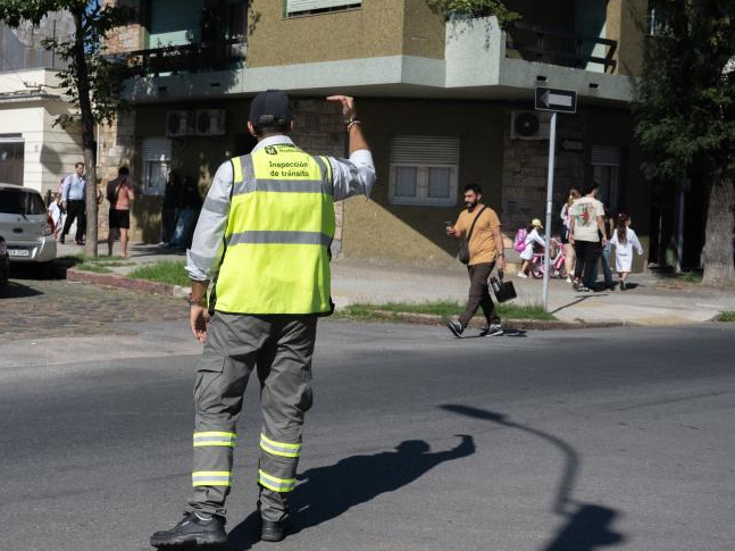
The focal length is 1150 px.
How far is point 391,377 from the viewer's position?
9721 millimetres

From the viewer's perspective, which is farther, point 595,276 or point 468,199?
point 595,276

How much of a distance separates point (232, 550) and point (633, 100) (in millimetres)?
18211

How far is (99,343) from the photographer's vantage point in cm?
1138

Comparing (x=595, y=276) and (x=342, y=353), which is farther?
(x=595, y=276)

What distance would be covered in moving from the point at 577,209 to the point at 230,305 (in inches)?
580

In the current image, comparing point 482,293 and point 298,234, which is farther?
point 482,293

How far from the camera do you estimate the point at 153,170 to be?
27295 mm

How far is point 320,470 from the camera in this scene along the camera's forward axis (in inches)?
246

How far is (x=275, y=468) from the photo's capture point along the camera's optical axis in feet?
16.1

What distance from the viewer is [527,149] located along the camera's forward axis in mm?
22053

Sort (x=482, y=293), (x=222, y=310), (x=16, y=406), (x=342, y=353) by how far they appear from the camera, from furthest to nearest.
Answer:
(x=482, y=293)
(x=342, y=353)
(x=16, y=406)
(x=222, y=310)

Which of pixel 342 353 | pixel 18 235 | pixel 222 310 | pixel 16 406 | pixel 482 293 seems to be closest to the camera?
pixel 222 310

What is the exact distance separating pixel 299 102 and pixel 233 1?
132 inches

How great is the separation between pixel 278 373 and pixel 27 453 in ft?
7.23

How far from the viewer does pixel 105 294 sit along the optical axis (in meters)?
16.7

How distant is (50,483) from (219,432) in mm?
1486

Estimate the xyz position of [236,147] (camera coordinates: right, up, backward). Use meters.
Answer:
(-2.84, 2.79, -24.84)

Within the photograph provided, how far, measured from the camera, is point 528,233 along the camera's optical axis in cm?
2133

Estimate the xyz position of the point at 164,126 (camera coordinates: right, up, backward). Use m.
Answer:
(-4.74, 3.47, -26.66)

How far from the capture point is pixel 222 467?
4.69 m

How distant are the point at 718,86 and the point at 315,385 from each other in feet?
41.4

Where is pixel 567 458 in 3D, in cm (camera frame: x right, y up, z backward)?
(117, -108, -675)
